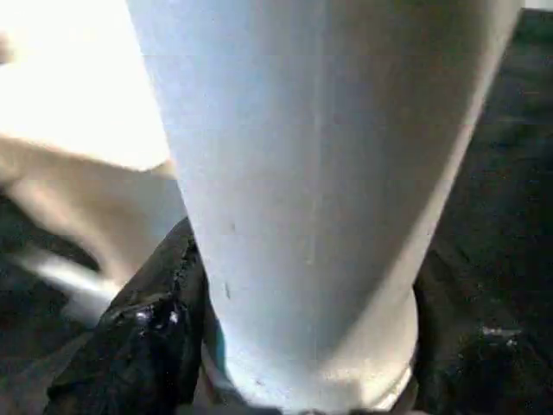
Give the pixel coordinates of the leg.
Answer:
[311, 172]

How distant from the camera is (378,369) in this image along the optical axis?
7.5 centimetres
